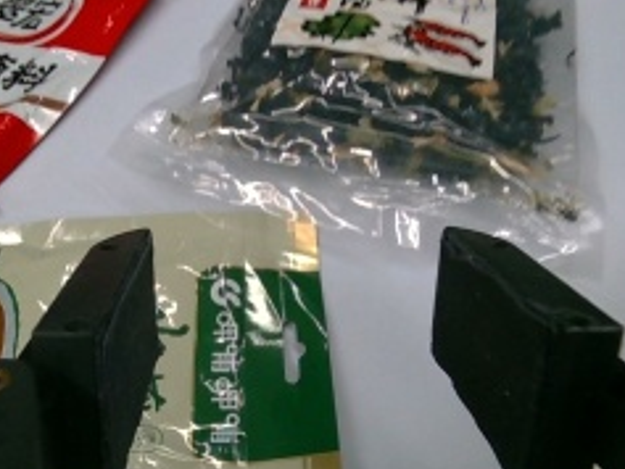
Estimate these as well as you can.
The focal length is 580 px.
The surface at <283, 462> closer than 90 mm to the lens? (Y/N)
N

How far back from the lens is the surface at <476, 40>?
approximately 272 mm

Please verify whether the lens is less than 200 mm from the surface at <599, 396>. (Y/N)
Y

At what distance from the camera does the surface at <162, 204> appear?
approximately 248 mm

How far does the surface at <185, 185> lie from the point of view of this shot?
approximately 255 mm

